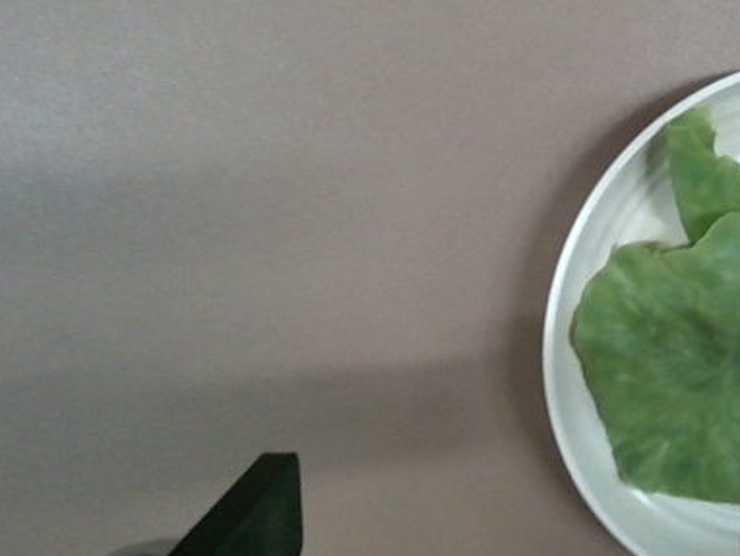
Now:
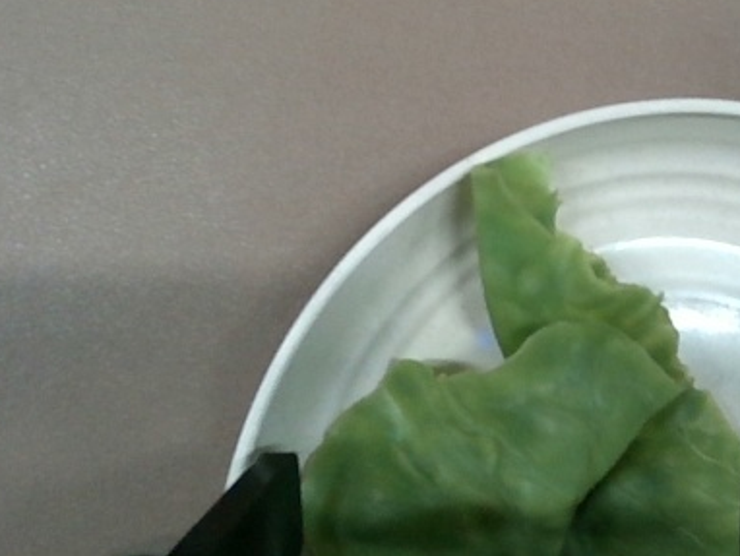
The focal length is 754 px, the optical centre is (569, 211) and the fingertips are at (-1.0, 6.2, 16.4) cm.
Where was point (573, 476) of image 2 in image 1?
out of view
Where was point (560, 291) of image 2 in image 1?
[725, 192]
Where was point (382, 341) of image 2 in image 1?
[607, 234]
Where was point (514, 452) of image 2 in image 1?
[705, 293]
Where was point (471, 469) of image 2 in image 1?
[677, 306]
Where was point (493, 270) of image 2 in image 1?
[681, 184]
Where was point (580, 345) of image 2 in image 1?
out of view
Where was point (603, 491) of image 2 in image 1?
out of view
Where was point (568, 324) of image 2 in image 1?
[734, 213]
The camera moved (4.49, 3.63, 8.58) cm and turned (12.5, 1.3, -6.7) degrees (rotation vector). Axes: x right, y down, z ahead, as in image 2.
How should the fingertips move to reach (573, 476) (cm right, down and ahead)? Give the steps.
Same point in image 1: out of view, so can't triangulate
Estimated depth ≈ 15.6 cm
Right of the camera = (x − centre x) × depth / focal length = (573 − 569) × 15.6 / 754 = 0.1 cm
Down from the camera = (y − centre y) × depth / focal length = (476 − 211) × 15.6 / 754 = 5.5 cm
Offset = (right, down, depth) − fingertips = (0.1, 5.5, 15.6) − (-1.0, 6.2, 16.4) = (1.1, -0.7, -0.8) cm
Between the fingers? yes
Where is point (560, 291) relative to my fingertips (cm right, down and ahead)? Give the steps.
Same point in image 1: (725, 192)
Lens distortion: small
Corrected for the turn = (725, 192) rotated by (-12.5, -1.3, 6.7) degrees = (702, 376)
Disparity in x = 702 − 560 = 142 px
Pixels from centre = 702 − 569 = 133 px
Depth = (focal length × move right − pixels from centre × move ahead) / disparity = (754 × 4.49 − 133 × 8.58) / 142 = (3385.46 − 1141.14) / 142 = 2244.32 / 142 = 15.8 cm
Right of the camera = (x − centre x) × depth / focal length = (560 − 569) × 15.8 / 754 = -0.2 cm
Down from the camera = (y − centre y) × depth / focal length = (291 − 211) × 15.8 / 754 = 1.7 cm
Offset = (right, down, depth) − fingertips = (-0.2, 1.7, 15.8) − (-1.0, 6.2, 16.4) = (0.8, -4.5, -0.6) cm
Between the fingers? no
